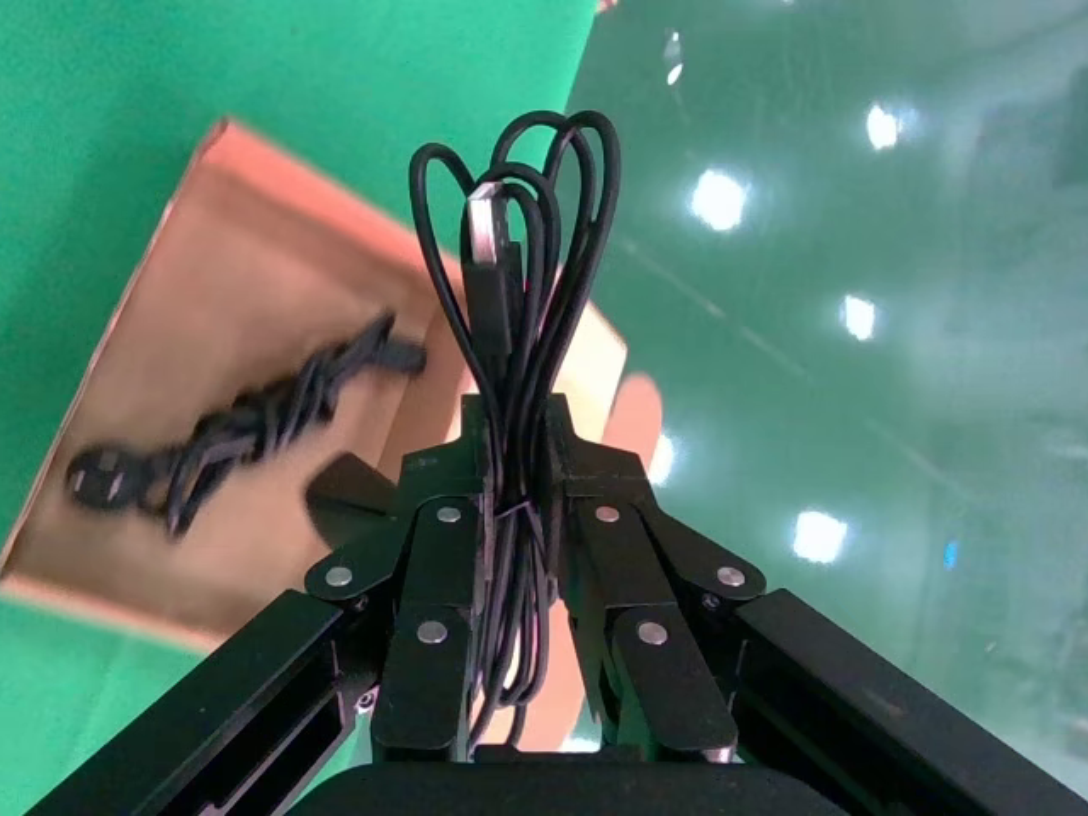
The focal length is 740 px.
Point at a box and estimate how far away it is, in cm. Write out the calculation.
Pixel: (274, 264)
Opposite edges: (151, 634), (369, 206)
Size in pixels = sqrt((369 - 151)**2 + (634 - 206)**2) = 480 px
Physical size ~ 25.2 cm
Distance from the camera = focal length * physical size / size in pixels = 740 * 25.2 / 480 = 38.9 cm
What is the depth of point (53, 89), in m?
0.353
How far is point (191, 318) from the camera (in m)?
0.382
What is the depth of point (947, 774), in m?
0.070
